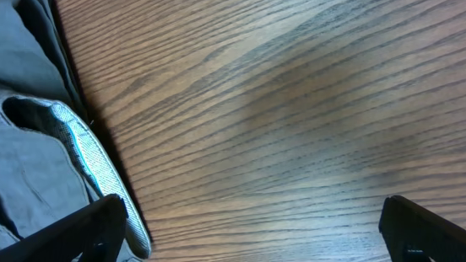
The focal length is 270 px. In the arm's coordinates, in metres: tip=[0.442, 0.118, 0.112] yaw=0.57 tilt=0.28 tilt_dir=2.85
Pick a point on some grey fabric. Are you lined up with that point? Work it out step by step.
Grey fabric: at (40, 157)
Spot straight below the gripper: (283, 122)
Error right in the picture: about -0.226 m
Error up in the picture: about -0.047 m
Picture right, in the arm's axes = (cos(yaw), sin(yaw)) = (cos(0.57), sin(0.57)) = (0.842, 0.540)
Picture up, in the arm's axes = (-sin(yaw), cos(yaw)) = (-0.540, 0.842)
Move = error right * picture right + error up * picture up = -0.226 * (0.842, 0.540) + (-0.047) * (-0.540, 0.842) = (-0.165, -0.162) m
Goal = tip + move = (0.442, 0.118) + (-0.165, -0.162) = (0.277, -0.044) m
Distance to move = sqrt((-0.165)^2 + (-0.162)^2) = 0.231 m
Lined up (within 0.02 m)? 0.231 >= 0.02, so no
